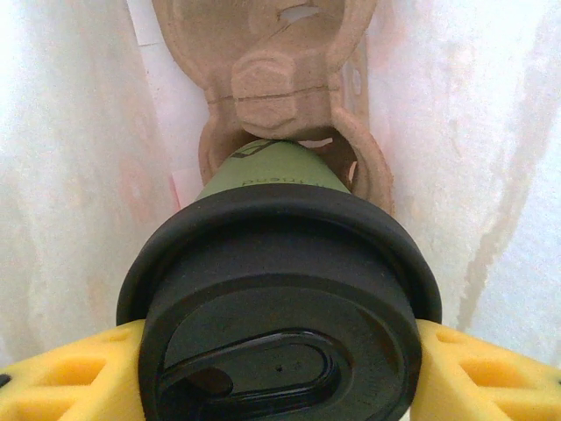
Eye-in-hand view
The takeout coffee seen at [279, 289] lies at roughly 67 millimeters from the camera.
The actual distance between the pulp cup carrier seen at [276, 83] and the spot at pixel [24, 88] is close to 143 millimeters.
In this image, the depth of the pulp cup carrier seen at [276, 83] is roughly 144 millimeters.
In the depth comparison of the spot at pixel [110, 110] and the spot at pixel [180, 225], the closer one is the spot at pixel [180, 225].
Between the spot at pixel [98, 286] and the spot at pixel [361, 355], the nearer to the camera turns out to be the spot at pixel [361, 355].
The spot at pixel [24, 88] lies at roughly 184 millimeters from the camera.
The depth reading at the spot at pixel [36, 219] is 212 millimeters.
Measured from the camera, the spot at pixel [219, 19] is 164 millimeters away.
